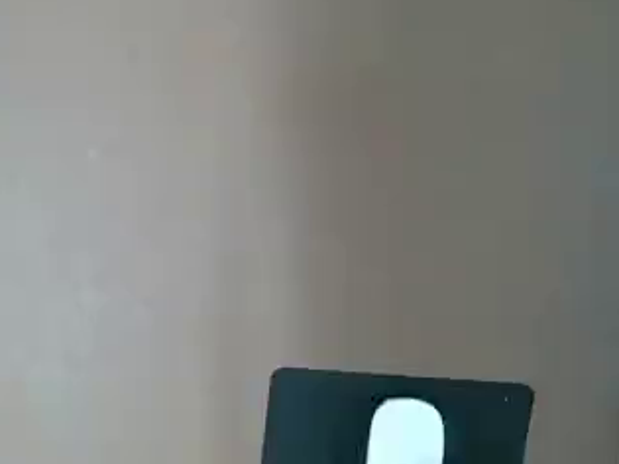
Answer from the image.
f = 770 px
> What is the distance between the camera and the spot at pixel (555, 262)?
approx. 23.6 in
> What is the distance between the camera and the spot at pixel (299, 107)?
approx. 21.7 in
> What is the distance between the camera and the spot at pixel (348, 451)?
approx. 24.0 in
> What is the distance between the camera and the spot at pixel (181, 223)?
approx. 21.9 in
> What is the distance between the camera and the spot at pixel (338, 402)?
approx. 23.6 in
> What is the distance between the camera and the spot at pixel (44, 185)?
approx. 21.2 in
